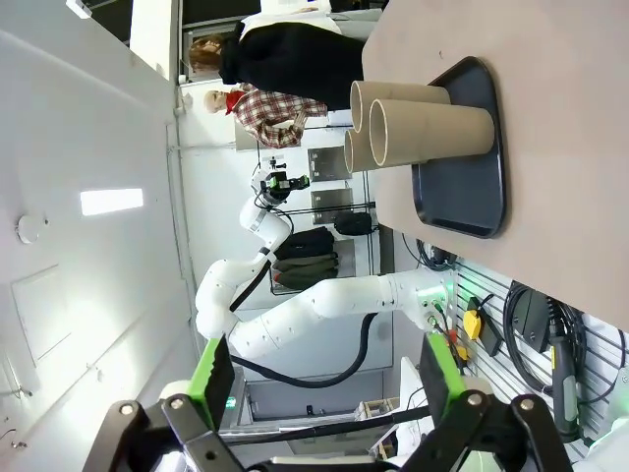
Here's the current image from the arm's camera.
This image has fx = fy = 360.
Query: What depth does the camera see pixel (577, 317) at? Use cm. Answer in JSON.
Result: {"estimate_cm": 39.7}
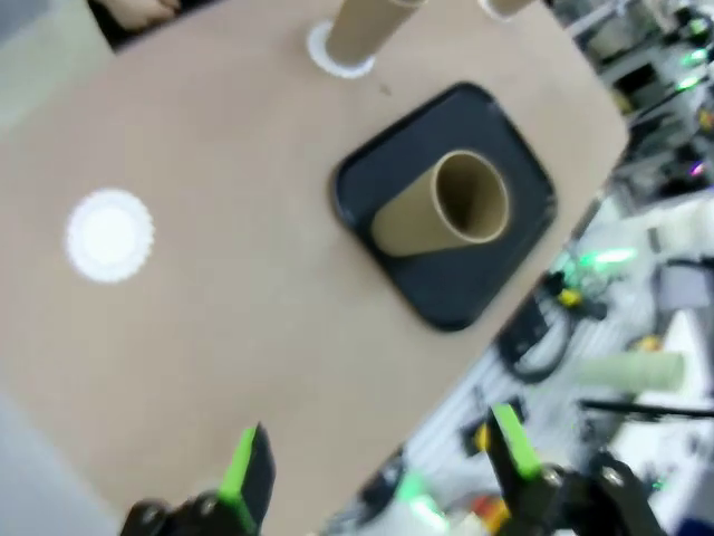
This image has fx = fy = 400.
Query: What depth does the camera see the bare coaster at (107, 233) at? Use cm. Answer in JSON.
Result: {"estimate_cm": 36.8}
